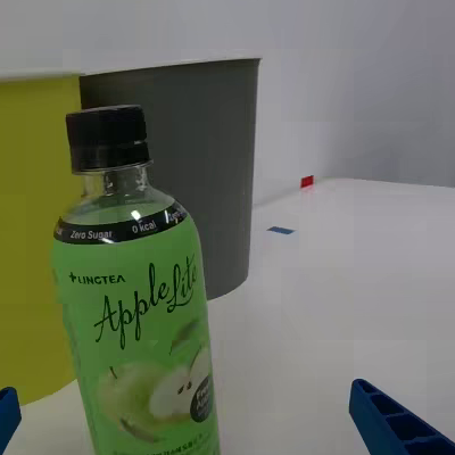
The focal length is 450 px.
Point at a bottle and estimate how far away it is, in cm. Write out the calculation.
Position in the image: (139, 336)
Opposite edges: (68, 336), (207, 319)
Size in pixels = √((207 - 68)² + (336 - 319)²) = 140 px
True size ≈ 5.9 cm
Distance = focal length · true size / size in pixels = 450 · 5.9 / 140 = 19.0 cm
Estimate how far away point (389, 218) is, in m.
0.635
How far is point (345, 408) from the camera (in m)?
0.300
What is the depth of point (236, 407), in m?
0.314
